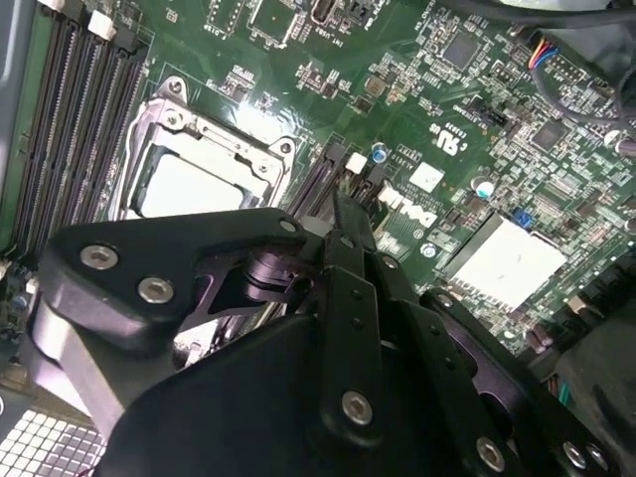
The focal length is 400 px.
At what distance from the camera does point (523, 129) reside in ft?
0.591

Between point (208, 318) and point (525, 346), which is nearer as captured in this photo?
point (208, 318)

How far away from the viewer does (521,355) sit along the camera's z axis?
249 millimetres

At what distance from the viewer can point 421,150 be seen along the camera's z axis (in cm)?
18.7

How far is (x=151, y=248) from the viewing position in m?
0.082

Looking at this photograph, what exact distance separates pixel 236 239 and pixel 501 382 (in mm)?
78

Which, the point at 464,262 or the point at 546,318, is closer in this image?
the point at 464,262

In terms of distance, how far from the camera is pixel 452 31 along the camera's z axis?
0.529 ft

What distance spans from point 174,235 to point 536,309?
22.0 centimetres

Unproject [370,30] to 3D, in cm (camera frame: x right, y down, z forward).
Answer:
(2.2, -8.5, 16.2)

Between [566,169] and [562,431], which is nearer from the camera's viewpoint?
[562,431]

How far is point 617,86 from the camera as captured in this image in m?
0.169

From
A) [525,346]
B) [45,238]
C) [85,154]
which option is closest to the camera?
[85,154]

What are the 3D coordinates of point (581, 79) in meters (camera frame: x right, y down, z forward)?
(0.115, -0.067, 0.169)

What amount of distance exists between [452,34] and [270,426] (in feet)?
0.538

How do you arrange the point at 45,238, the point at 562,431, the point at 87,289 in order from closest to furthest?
the point at 87,289, the point at 562,431, the point at 45,238

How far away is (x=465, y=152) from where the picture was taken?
186 mm

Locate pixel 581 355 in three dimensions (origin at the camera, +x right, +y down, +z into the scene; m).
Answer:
(0.140, 0.063, 0.205)

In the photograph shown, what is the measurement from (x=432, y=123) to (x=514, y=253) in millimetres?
81

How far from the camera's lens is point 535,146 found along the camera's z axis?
18.4 centimetres

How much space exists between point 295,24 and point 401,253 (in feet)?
0.407

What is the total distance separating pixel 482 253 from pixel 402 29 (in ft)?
0.378

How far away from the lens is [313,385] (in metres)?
0.069
